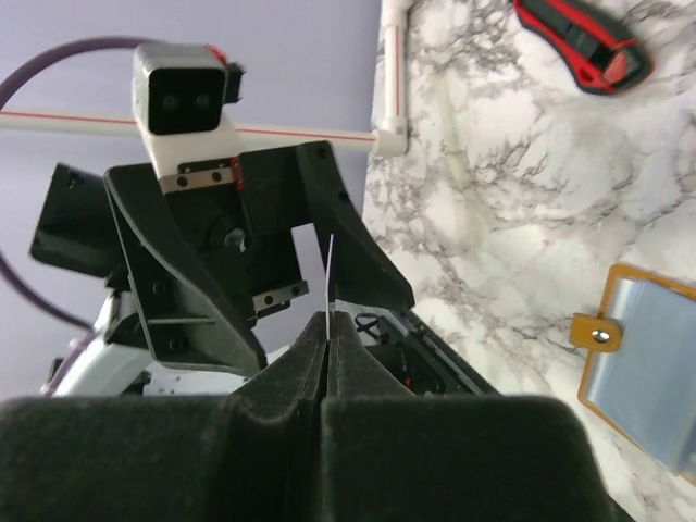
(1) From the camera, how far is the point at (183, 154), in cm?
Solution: 24.0
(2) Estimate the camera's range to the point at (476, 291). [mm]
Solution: 431
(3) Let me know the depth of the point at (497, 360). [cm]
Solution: 40.0
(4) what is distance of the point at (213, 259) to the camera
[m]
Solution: 0.240
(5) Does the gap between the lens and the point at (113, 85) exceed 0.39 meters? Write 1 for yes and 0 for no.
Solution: 1
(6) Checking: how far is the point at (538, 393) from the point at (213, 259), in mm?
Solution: 278
